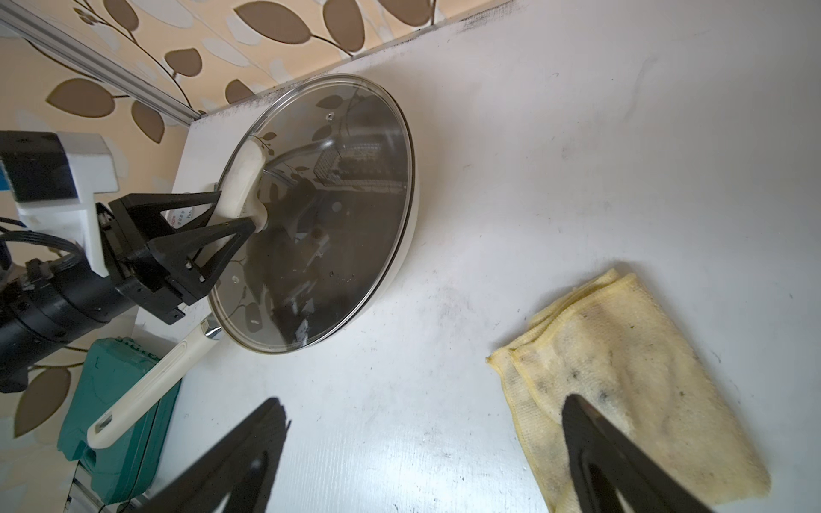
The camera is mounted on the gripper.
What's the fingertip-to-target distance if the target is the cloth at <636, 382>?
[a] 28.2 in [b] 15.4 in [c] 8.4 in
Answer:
[c]
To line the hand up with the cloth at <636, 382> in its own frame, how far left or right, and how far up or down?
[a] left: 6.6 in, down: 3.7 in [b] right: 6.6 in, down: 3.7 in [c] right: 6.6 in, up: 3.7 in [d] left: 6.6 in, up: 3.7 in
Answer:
[b]
